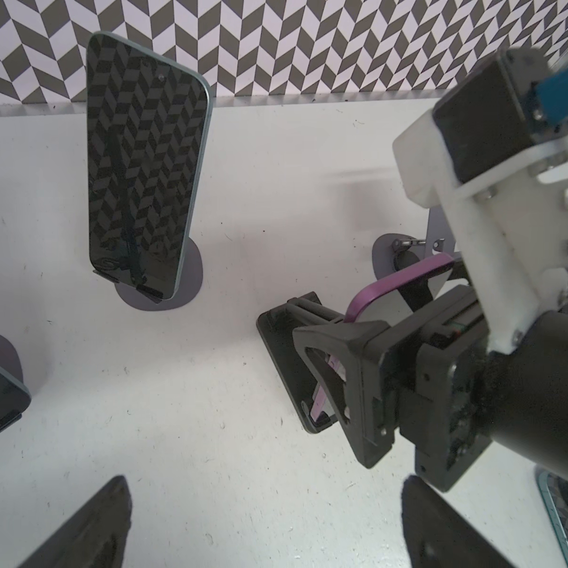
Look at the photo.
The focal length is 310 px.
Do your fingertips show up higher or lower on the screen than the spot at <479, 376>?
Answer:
lower
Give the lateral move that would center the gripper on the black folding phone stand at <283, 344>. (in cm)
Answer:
2.4 centimetres to the right
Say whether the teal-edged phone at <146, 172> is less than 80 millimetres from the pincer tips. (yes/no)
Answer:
no
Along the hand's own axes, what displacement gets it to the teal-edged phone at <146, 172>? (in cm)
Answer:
7.0 centimetres to the left / 7.1 centimetres up / 15.6 centimetres forward
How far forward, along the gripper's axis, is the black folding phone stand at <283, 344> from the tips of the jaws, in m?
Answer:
0.196 metres
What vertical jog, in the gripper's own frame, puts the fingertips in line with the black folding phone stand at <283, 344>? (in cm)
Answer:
7.6 centimetres down
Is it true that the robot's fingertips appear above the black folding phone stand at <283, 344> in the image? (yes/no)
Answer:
no
